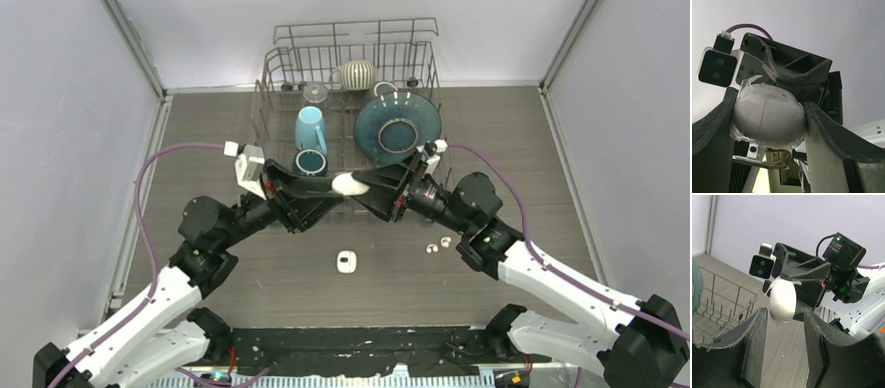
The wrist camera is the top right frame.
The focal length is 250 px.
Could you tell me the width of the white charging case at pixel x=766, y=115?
Roughly 0.039 m.

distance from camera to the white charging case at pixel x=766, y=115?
Roughly 0.126 m.

